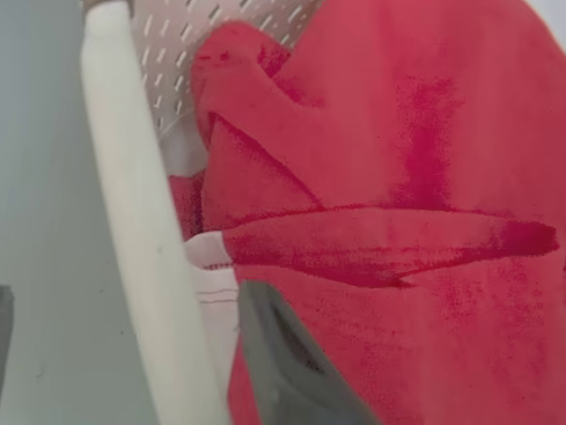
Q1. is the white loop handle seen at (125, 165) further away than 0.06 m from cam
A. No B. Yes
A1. B.

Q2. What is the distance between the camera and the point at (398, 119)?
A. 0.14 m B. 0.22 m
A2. B.

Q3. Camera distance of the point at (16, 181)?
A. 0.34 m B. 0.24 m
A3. B.

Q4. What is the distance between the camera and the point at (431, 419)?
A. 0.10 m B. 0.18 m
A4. B.

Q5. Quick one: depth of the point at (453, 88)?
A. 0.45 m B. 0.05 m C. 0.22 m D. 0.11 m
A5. C.

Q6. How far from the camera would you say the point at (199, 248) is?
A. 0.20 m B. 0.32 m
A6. A.

